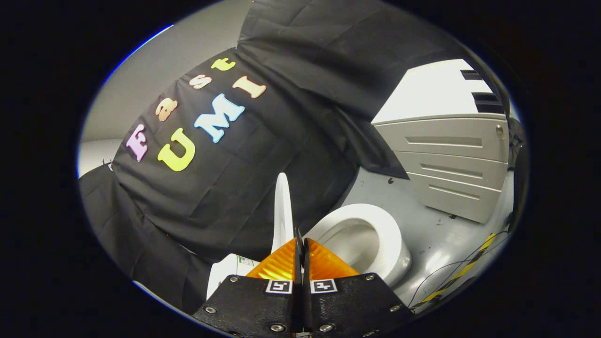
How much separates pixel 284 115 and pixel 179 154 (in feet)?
2.752

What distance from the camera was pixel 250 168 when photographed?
96.1cm

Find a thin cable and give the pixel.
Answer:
(431,272)

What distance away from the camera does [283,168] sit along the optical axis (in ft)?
3.344

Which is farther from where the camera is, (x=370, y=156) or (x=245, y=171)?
(x=370, y=156)

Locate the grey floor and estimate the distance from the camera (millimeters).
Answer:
(422, 220), 508 millimeters

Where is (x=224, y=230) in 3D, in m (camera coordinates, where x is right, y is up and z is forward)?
(-0.534, -0.422, 0.861)

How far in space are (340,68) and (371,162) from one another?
31.24 inches

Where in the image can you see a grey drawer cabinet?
(450, 164)

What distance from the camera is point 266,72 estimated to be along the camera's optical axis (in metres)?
0.921

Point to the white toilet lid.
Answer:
[282,206]

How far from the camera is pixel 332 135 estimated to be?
1114mm

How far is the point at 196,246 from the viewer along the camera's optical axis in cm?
75.6

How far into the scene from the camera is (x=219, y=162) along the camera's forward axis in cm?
90.7

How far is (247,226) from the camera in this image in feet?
3.006

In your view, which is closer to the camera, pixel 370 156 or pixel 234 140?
pixel 234 140

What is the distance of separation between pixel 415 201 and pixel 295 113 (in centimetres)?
100.2

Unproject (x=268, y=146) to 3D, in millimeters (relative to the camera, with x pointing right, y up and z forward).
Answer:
(-247, 220, 996)

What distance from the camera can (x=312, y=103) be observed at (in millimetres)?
1005

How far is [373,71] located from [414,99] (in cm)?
54.2
